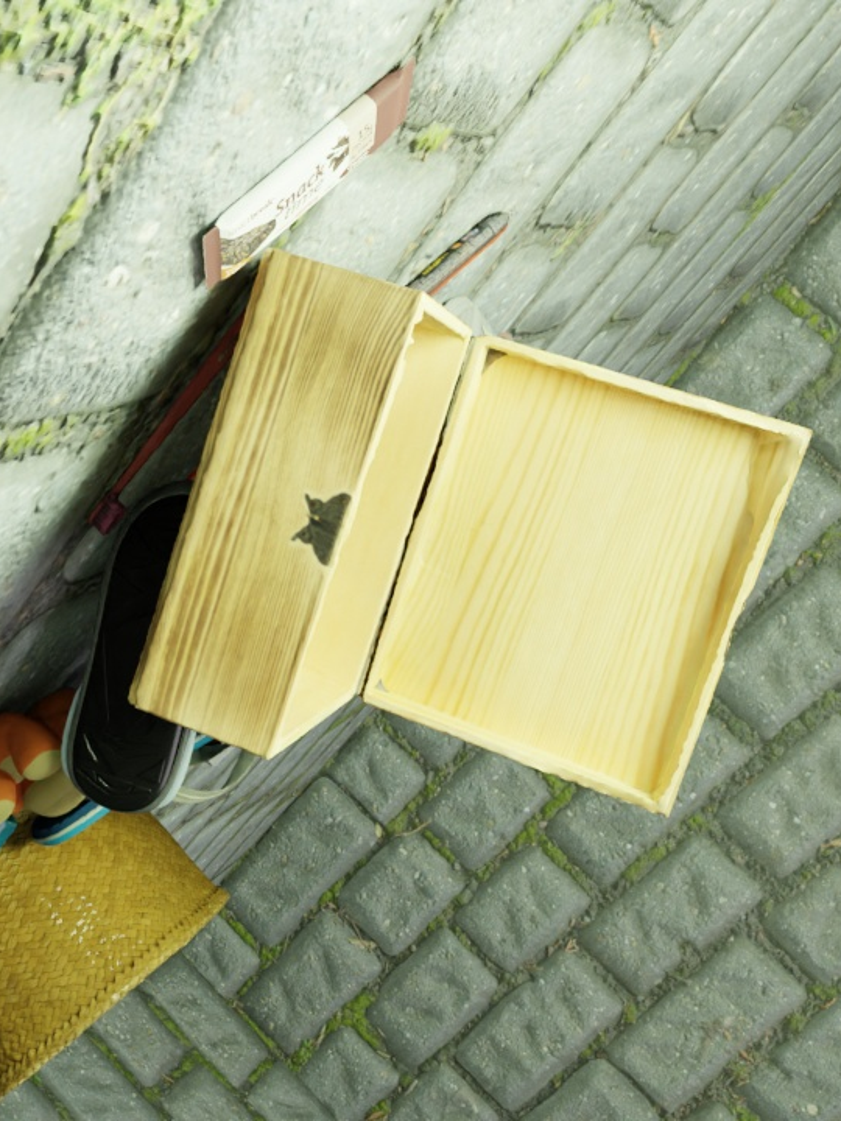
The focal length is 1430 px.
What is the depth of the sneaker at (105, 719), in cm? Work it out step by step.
Edges: (150, 495), (148, 810)
Real size parallel to the image plane: about 23.4 cm
Apparent size = sqrt((150 - 148)^2 + (810 - 495)^2) = 315 px
Distance = focal length * real size / apparent size = 1430 * 23.4 / 315 = 106.2 cm
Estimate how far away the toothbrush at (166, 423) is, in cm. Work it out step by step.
Edges: (243, 316), (95, 530)
Real size parallel to the image plane: about 16.3 cm
Apparent size = sqrt((243 - 95)^2 + (530 - 316)^2) = 260 px
Distance = focal length * real size / apparent size = 1430 * 16.3 / 260 = 89.7 cm
